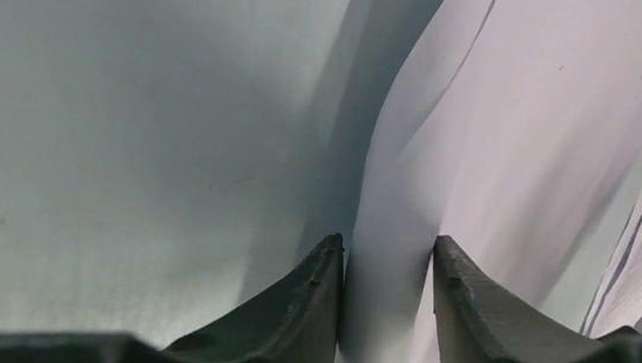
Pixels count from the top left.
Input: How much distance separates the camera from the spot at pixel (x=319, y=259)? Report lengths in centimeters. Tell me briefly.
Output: The spot at pixel (x=319, y=259) sits 11.8 centimeters from the camera.
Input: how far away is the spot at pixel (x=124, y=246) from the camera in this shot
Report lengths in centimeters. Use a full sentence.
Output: The distance between the camera and the spot at pixel (x=124, y=246) comes out to 11.7 centimeters.
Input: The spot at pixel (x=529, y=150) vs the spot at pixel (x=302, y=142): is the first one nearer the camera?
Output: No.
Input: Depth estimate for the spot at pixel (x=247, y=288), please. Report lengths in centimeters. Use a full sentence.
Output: The spot at pixel (x=247, y=288) has a depth from the camera of 14.7 centimeters.
